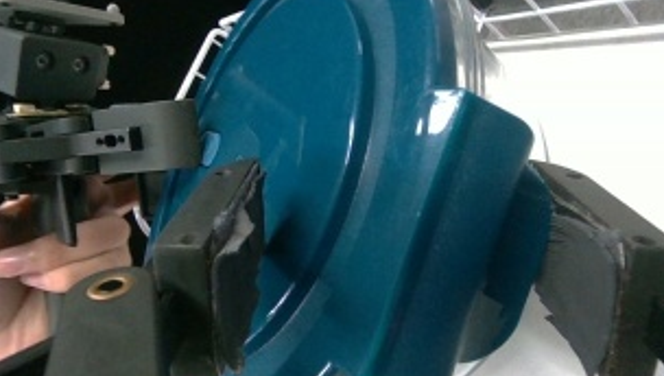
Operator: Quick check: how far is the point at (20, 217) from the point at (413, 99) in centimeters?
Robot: Approx. 21.8 centimetres
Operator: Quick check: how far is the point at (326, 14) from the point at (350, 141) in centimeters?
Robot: Approx. 4.7 centimetres
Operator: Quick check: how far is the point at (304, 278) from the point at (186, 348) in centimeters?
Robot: Approx. 2.3 centimetres
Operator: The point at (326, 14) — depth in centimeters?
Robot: Approx. 11.6 centimetres
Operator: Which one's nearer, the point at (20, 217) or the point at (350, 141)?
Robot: The point at (350, 141)
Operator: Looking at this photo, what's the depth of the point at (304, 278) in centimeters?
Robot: Approx. 8.5 centimetres
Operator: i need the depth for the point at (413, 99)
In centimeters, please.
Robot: Approx. 7.3 centimetres
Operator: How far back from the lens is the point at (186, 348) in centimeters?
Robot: Approx. 7.2 centimetres
